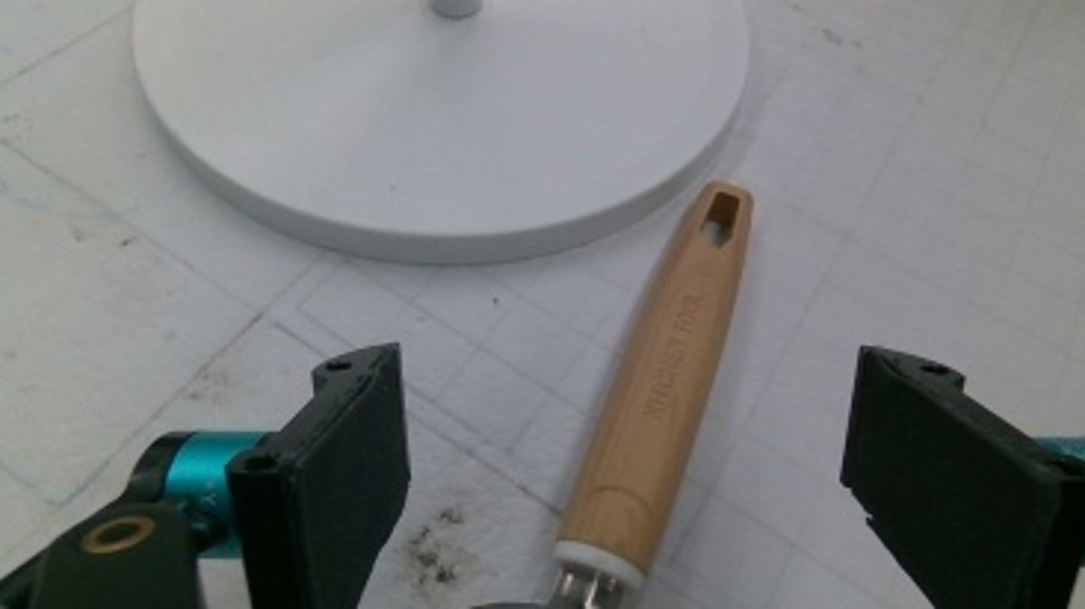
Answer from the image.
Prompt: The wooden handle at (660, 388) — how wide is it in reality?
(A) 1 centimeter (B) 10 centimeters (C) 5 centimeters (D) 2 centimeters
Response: D

